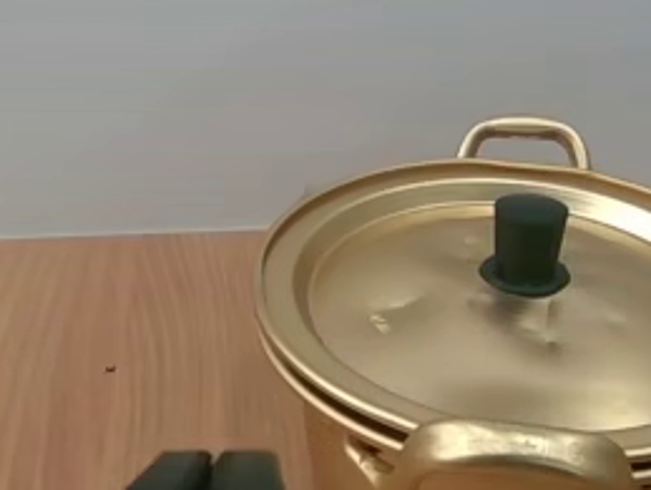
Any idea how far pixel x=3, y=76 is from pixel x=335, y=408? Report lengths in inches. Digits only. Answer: 10.5
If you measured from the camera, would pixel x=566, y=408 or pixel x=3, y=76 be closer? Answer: pixel x=566, y=408
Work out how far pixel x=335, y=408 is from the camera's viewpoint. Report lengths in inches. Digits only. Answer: 10.4
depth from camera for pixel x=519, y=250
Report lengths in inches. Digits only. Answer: 11.6
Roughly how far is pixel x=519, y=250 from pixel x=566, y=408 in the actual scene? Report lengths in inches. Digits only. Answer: 2.2
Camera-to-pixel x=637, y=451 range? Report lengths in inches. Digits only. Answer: 9.3
